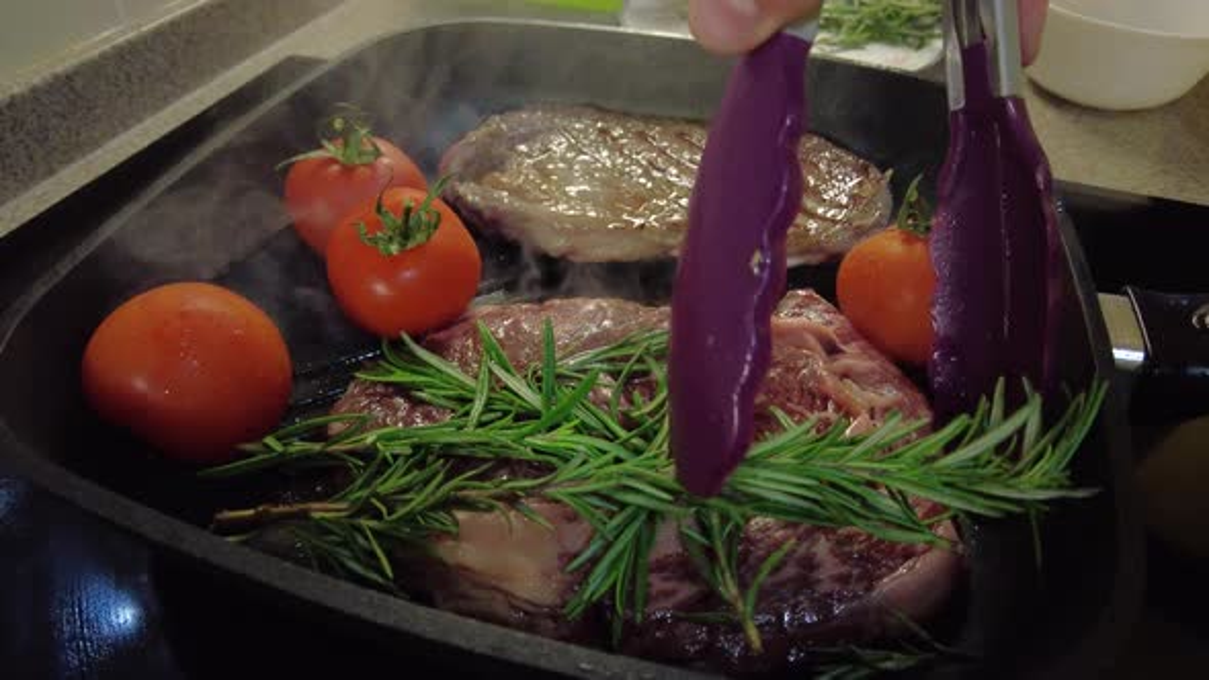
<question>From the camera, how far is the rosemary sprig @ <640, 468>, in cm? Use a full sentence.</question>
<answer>From the lens, the rosemary sprig @ <640, 468> is about 28.1 centimeters away.</answer>
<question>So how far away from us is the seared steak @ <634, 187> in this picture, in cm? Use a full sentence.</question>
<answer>The seared steak @ <634, 187> sits 41.9 centimeters from the camera.</answer>
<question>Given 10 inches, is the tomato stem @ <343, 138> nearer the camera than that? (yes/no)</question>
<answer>No</answer>
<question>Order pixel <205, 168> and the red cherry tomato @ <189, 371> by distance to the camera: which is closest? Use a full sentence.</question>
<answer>From the camera's viewpoint, the closer of pixel <205, 168> and the red cherry tomato @ <189, 371> is the red cherry tomato @ <189, 371>.</answer>
